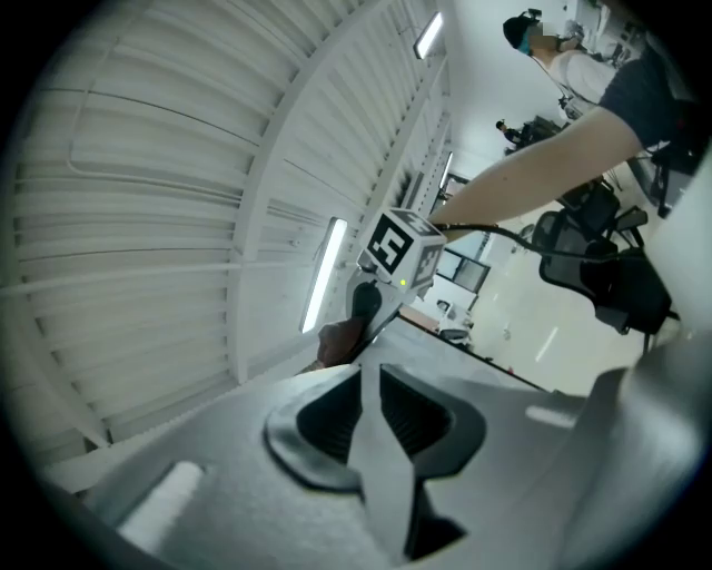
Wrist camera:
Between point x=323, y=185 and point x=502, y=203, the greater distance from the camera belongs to point x=323, y=185.
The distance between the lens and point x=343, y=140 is 1.2 meters.
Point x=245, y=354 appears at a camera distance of 1.2 meters.
